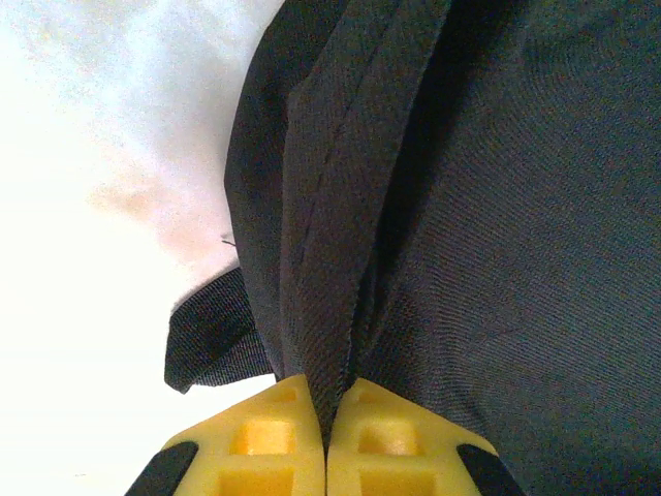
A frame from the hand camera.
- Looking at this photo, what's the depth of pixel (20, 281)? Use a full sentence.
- Pixel (20, 281) appears at a camera distance of 13.7 centimetres.
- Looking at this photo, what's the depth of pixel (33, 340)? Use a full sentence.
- Pixel (33, 340) appears at a camera distance of 14.3 centimetres.
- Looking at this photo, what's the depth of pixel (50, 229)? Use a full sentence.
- Pixel (50, 229) appears at a camera distance of 13.6 centimetres.
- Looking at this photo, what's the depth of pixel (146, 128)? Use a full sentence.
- Pixel (146, 128) appears at a camera distance of 13.9 centimetres.
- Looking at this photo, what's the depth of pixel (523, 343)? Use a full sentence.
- Pixel (523, 343) appears at a camera distance of 18.0 centimetres.
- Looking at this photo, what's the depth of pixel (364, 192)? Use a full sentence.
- Pixel (364, 192) appears at a camera distance of 7.5 centimetres.
